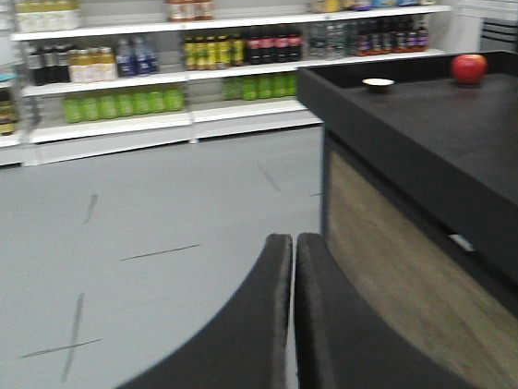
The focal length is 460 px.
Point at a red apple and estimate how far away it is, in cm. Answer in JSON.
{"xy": [471, 66], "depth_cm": 135.4}
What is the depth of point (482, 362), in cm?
78.4
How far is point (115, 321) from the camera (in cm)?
147.9
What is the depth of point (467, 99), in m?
1.238
